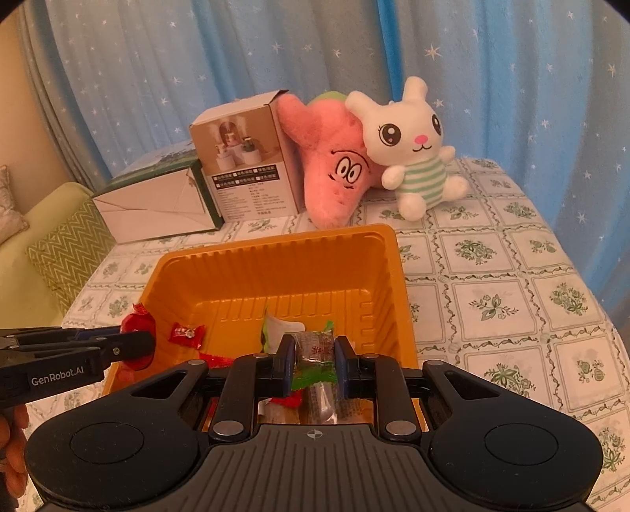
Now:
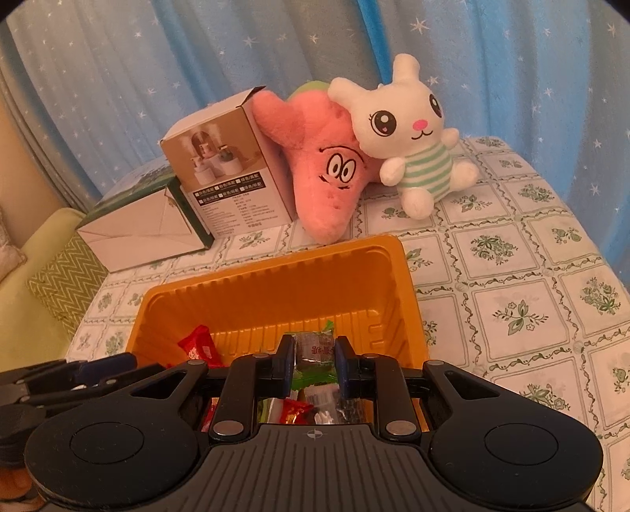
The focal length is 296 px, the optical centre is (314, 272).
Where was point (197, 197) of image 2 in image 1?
[215, 181]
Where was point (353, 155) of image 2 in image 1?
[360, 160]
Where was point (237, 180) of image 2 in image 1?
[255, 170]
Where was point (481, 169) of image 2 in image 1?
[472, 185]
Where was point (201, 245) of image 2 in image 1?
[212, 225]
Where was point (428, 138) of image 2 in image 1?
[427, 152]
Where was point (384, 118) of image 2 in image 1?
[391, 130]
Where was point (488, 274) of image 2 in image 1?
[468, 271]
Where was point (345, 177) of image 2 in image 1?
[350, 178]
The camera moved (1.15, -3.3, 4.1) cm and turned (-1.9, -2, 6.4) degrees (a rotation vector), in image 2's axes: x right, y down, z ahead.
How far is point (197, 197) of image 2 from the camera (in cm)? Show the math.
Match in image 1: (215, 181)
Lens distortion: too large to triangulate
Depth ≈ 39.0 cm
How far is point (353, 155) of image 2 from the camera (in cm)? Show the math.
Match in image 1: (360, 160)
Lens distortion: too large to triangulate
Depth ≈ 34.0 cm
